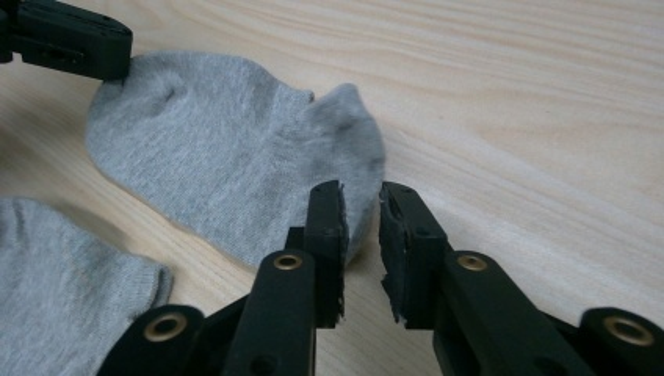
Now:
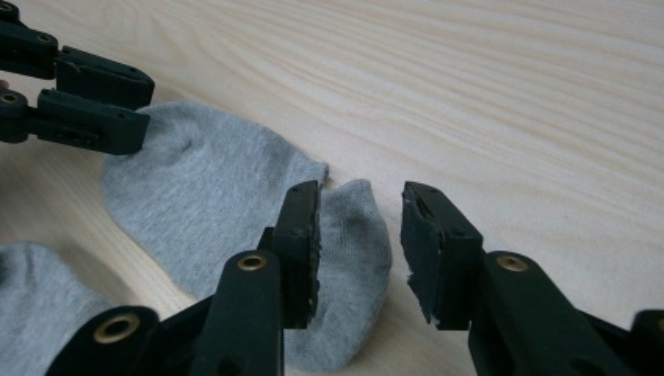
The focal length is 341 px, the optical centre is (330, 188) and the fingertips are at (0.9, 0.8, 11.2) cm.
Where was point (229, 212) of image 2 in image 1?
[218, 147]
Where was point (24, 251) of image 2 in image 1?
[12, 206]
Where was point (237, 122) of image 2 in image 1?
[218, 59]
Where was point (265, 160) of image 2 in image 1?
[250, 90]
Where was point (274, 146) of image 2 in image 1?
[258, 77]
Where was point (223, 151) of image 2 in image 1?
[206, 91]
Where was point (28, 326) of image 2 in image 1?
[25, 278]
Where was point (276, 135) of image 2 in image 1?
[258, 66]
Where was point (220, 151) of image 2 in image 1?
[203, 92]
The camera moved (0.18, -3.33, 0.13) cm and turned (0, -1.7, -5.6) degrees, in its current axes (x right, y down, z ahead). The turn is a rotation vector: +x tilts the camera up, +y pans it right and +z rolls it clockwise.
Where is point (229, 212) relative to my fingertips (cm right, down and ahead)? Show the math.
In image 1: (218, 147)
Lens distortion: small
Without the rotation = (218, 147) rotated by (0, 1.7, 5.6) degrees = (234, 137)
Shift in y = 137 − 212 = -75 px
Pixels from centre = 137 − 188 = -51 px
Depth = (focal length × move down − pixels from centre × move ahead) ÷ shift = (341 × (-3.33) − (-51) × 0.13) ÷ (-75) = (-1135.53 − (-6.63)) ÷ (-75) = -1128.9 ÷ (-75) = 15.1 cm
Right of the camera = (x − centre x) × depth ÷ focal length = (229 − 330) × 15.1 ÷ 341 = -4.5 cm
Down from the camera = (y − centre y) × depth ÷ focal length = (212 − 188) × 15.1 ÷ 341 = 1.1 cm
Offset = (right, down, depth) − fingertips = (-4.5, 1.1, 15.1) − (0.9, 0.8, 11.2) = (-5.4, 0.3, 3.9) cm
Between the fingers? no
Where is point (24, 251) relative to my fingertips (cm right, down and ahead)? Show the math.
In image 1: (12, 206)
Lens distortion: small
Without the rotation = (12, 206) rotated by (0, 1.7, 5.6) degrees = (30, 176)
Shift in y = 176 − 251 = -75 px
Pixels from centre = 176 − 188 = -12 px
Depth = (focal length × move down − pixels from centre × move ahead) ÷ shift = (341 × (-3.33) − (-12) × 0.13) ÷ (-75) = (-1135.53 − (-1.56)) ÷ (-75) = -1133.97 ÷ (-75) = 15.1 cm
Right of the camera ≈ -13.7 cm
Down from the camera ≈ 2.8 cm
Offset = (right, down, depth) − fingertips = (-13.7, 2.8, 15.1) − (0.9, 0.8, 11.2) = (-14.6, 2.0, 3.9) cm
Between the fingers? no
